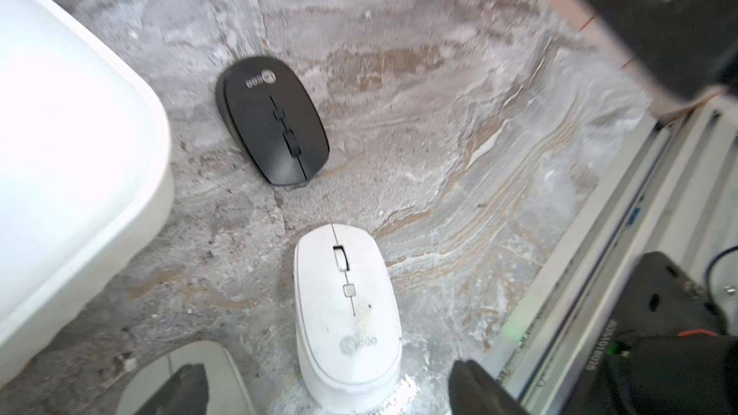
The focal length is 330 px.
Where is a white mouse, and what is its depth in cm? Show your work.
Pixel: (346, 318)
Opposite edges: (296, 322), (399, 315)
Size in pixels = √((399 − 296)² + (322 − 315)²) = 103 px
Real size ≈ 5.8 cm
Depth = focal length × real size / size in pixels = 330 × 5.8 / 103 = 18.6 cm
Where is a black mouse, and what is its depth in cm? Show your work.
Pixel: (274, 121)
Opposite edges: (236, 60), (310, 179)
Size in pixels = √((310 − 236)² + (179 − 60)²) = 140 px
Real size ≈ 8.9 cm
Depth = focal length × real size / size in pixels = 330 × 8.9 / 140 = 21.0 cm
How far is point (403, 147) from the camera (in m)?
0.257
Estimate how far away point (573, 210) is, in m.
0.270
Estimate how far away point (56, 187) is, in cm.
19.5
